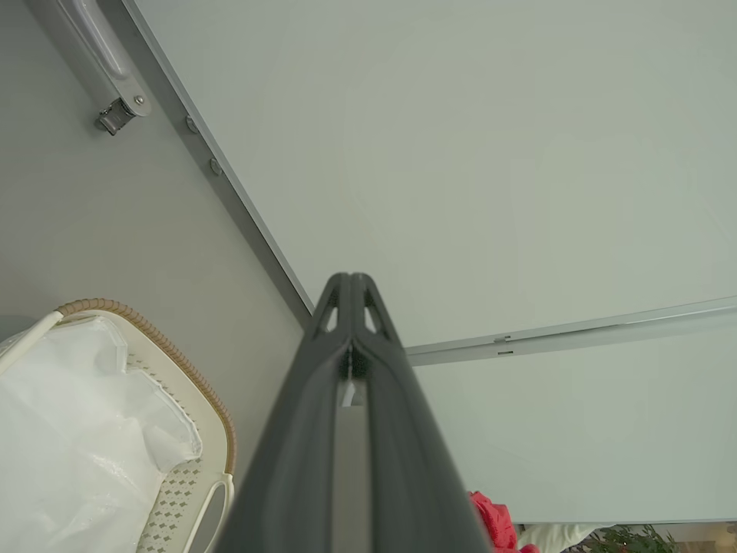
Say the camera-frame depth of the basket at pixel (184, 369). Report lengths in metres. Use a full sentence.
The basket at pixel (184, 369) sits 0.438 m from the camera.

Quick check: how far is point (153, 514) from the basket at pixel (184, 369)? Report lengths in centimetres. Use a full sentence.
The actual distance between point (153, 514) and the basket at pixel (184, 369) is close to 18.9 cm.

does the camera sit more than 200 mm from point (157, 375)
Yes

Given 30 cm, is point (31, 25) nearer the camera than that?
No

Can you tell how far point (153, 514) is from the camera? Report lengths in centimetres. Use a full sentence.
Point (153, 514) appears at a camera distance of 44.4 cm.

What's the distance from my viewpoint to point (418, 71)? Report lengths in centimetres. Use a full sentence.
Point (418, 71) is at a depth of 56.8 cm.

